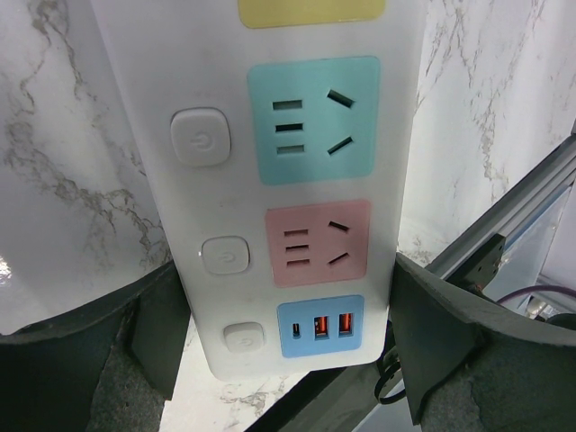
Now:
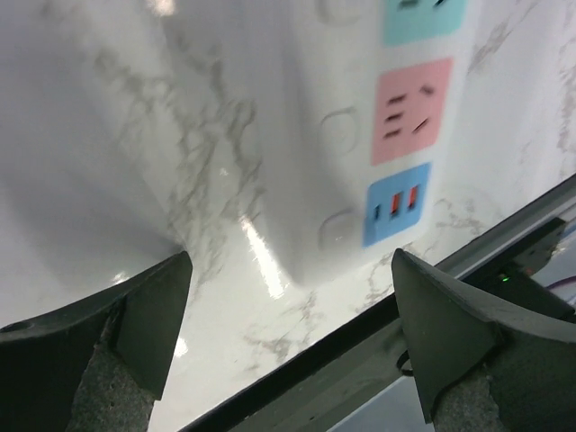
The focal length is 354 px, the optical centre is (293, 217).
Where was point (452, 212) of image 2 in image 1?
[400, 249]
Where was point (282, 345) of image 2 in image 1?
[258, 397]
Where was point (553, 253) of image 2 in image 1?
[499, 265]
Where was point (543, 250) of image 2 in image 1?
[489, 265]
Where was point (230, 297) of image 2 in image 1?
[203, 365]
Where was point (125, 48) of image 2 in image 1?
[83, 175]
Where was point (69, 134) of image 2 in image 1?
[35, 255]
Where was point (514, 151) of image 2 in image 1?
[447, 188]
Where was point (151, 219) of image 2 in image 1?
hidden
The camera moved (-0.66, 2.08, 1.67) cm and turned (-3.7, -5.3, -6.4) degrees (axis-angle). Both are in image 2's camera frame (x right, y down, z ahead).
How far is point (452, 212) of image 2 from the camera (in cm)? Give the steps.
Match in image 1: (400, 249)
Lens distortion: small
Without the rotation = (400, 249) rotated by (3.7, 5.3, 6.4) degrees = (433, 241)
Disparity in y = 241 - 212 = 29 px
Pixels from centre = 241 - 217 = 24 px
Depth = (focal length * move down - pixels from centre * move ahead) / disparity = (354 * 2.08 - 24 * 1.67) / 29 = (736.32 - 40.08) / 29 = 696.24 / 29 = 24.0 cm
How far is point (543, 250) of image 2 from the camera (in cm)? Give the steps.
Match in image 1: (489, 265)
Lens distortion: small
Without the rotation = (489, 265) rotated by (3.7, 5.3, 6.4) degrees = (526, 268)
Disparity in y = 268 - 250 = 18 px
Pixels from centre = 268 - 217 = 51 px
Depth = (focal length * move down - pixels from centre * move ahead) / disparity = (354 * 2.08 - 51 * 1.67) / 18 = (736.32 - 85.17) / 18 = 651.15 / 18 = 36.2 cm
